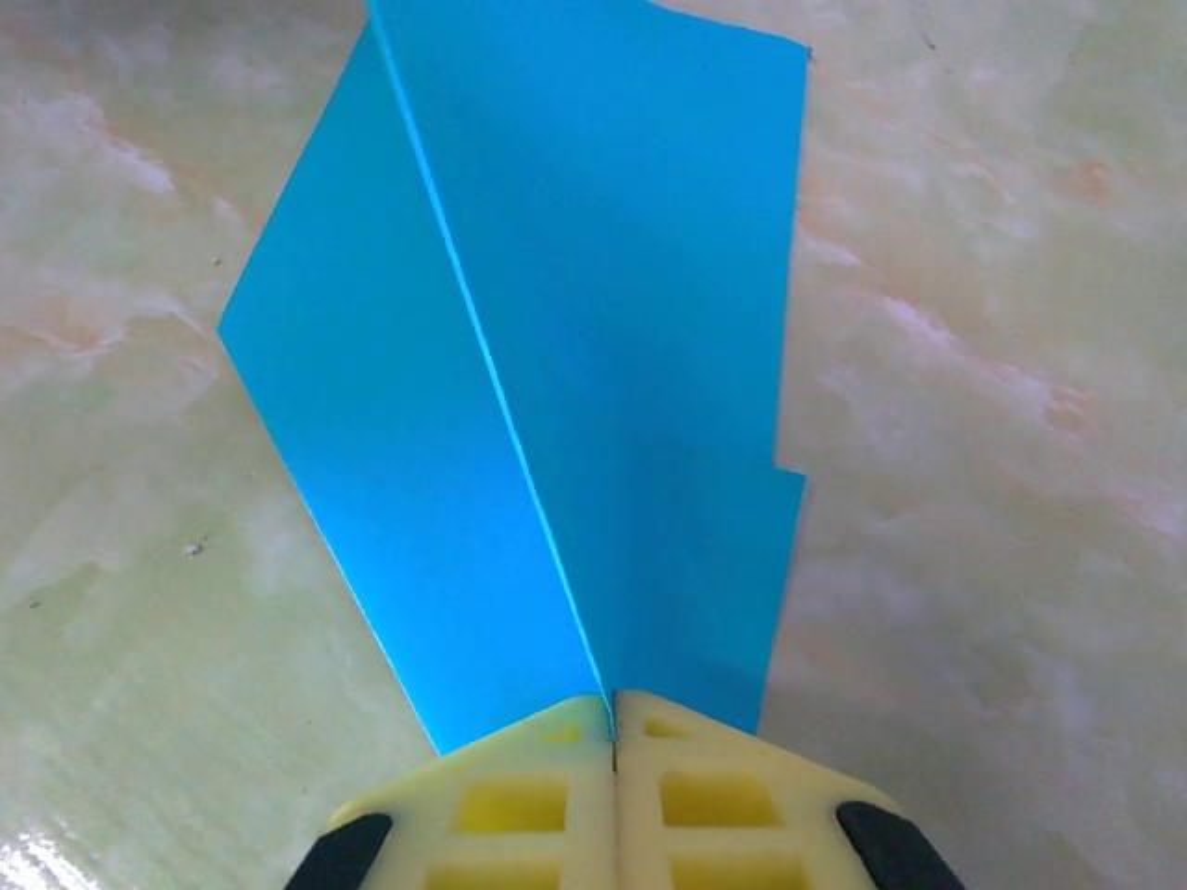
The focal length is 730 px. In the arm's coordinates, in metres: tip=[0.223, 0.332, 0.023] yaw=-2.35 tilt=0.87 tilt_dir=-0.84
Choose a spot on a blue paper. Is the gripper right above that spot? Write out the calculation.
Blue paper: pixel (505, 319)
Where the gripper would land: (607, 735)
Gap right in the image ≈ -0.017 m
Gap up in the image ≈ 0.069 m
Image right, in the arm's axes = (cos(yaw), sin(yaw)) = (cos(-2.35), sin(-2.35)) = (-0.703, -0.711)
Image up, in the arm's axes = (-sin(yaw), cos(yaw)) = (0.711, -0.703)
Move = gap right × image right + gap up × image up = -0.017 × (-0.703, -0.711) + 0.069 × (0.711, -0.703) = (0.061, -0.036) m
Goal = tip + move = (0.223, 0.332) + (0.061, -0.036) = (0.284, 0.296) m
Length of the move = √(0.061² + (-0.036)²) = 0.071 m
Lined up (within 0.02 m)? 0.071 ≥ 0.02, so no
